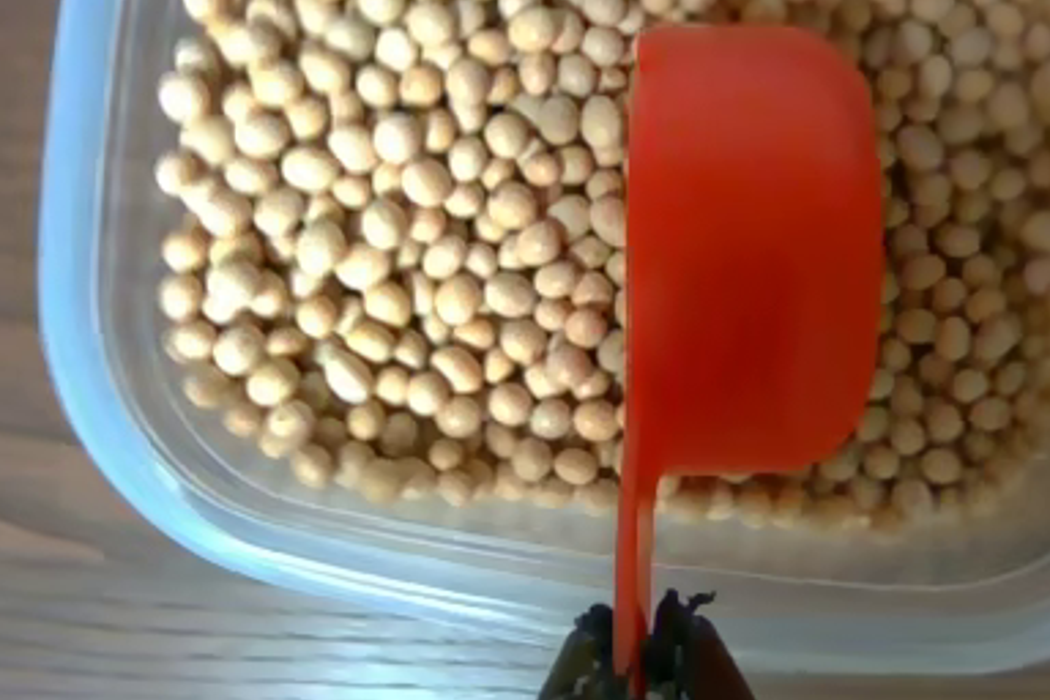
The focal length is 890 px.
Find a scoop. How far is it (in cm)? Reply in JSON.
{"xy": [753, 154], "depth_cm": 10.1}
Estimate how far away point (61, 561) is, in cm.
19.8
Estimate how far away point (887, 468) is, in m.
0.138
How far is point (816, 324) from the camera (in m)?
0.102
